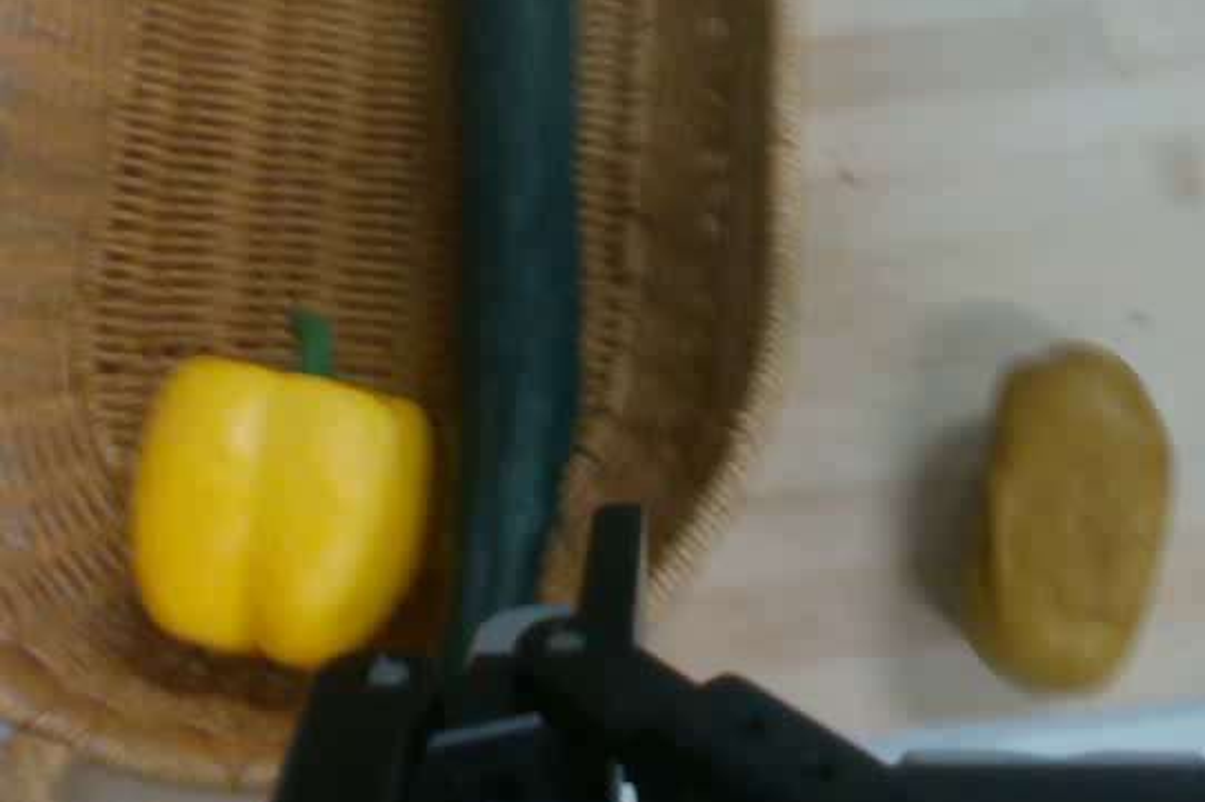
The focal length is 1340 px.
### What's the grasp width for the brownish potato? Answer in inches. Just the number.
2.0

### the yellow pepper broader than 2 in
Yes

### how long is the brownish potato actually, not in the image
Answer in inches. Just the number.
3.6

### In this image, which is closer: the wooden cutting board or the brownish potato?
brownish potato

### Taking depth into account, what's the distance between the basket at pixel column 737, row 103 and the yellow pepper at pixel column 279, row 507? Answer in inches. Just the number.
6.5

